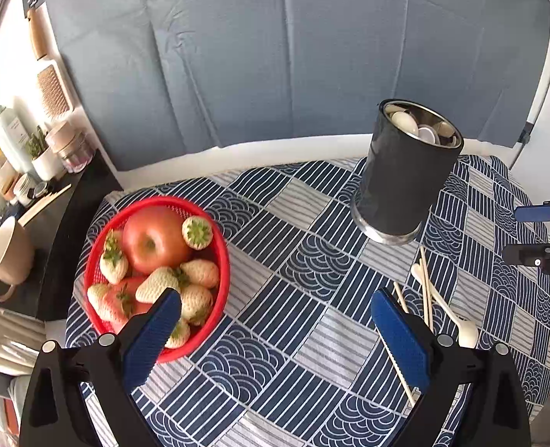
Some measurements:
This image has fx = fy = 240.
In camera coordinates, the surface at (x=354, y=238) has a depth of 31.0 cm.
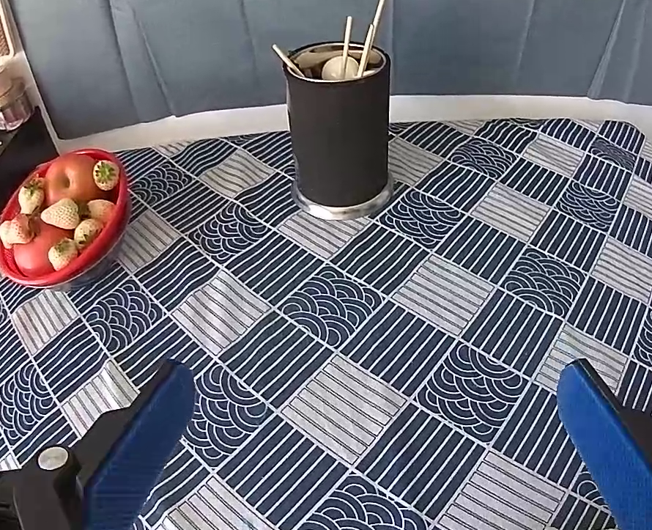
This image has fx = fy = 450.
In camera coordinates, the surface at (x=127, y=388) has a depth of 36.7 cm.
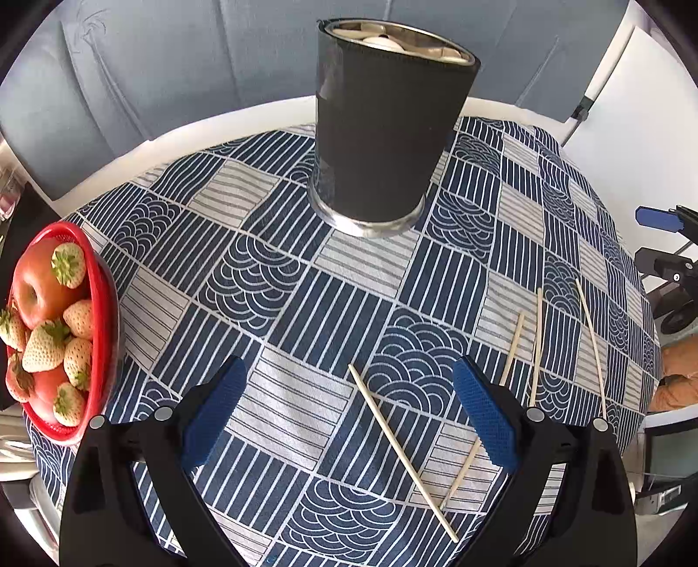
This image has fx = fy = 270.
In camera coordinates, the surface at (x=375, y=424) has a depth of 17.5 cm.
